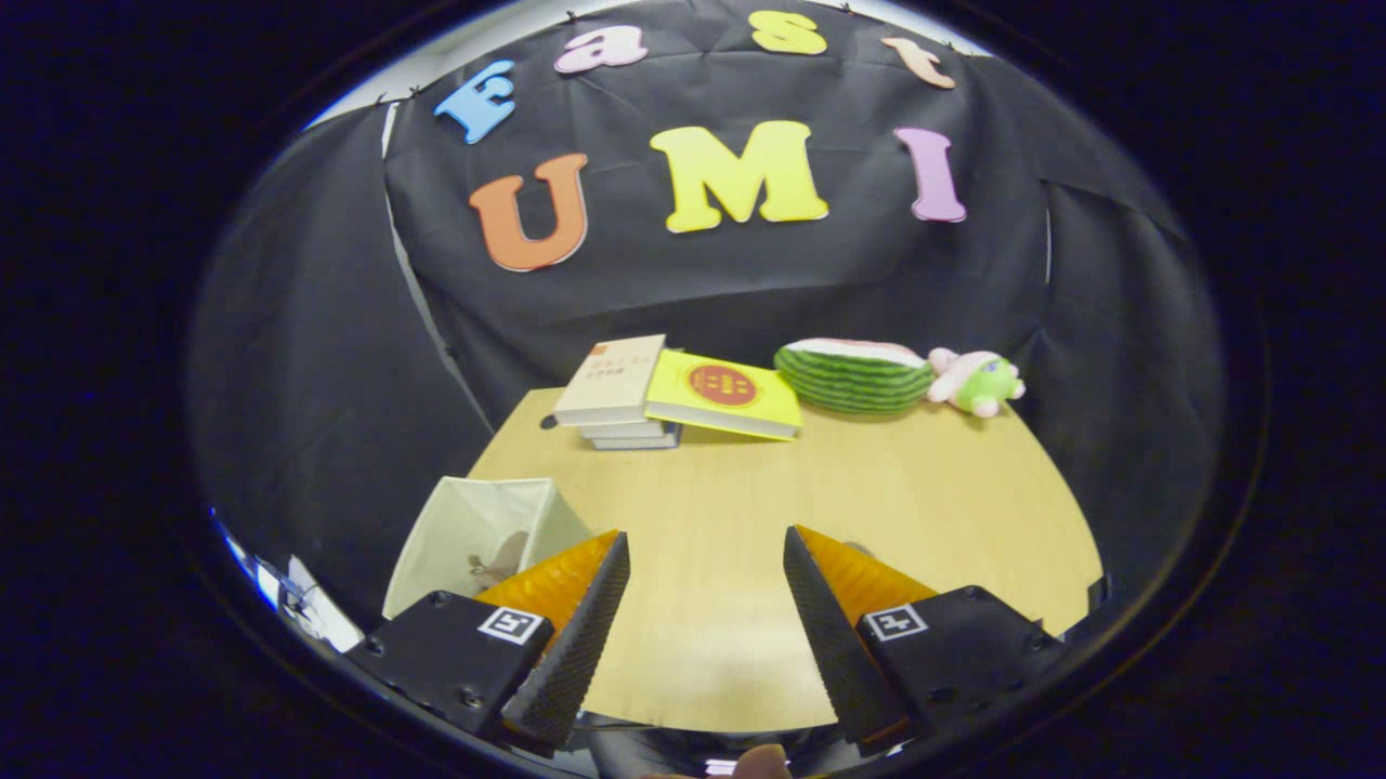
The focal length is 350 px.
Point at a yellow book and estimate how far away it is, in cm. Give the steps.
Position in the image: (724, 396)
Edge pixels: (650, 381), (799, 410)
Size in the image = sqrt((799 - 650)^2 + (410 - 381)^2) = 152 px
Real size: about 26.8 cm
Depth = focal length * real size / size in the image = 350 * 26.8 / 152 = 61.7 cm
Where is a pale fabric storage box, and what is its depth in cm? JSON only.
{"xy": [476, 530], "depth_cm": 38.8}
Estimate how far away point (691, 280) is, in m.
0.75
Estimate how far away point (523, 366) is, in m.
0.92
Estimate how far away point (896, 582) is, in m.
0.09
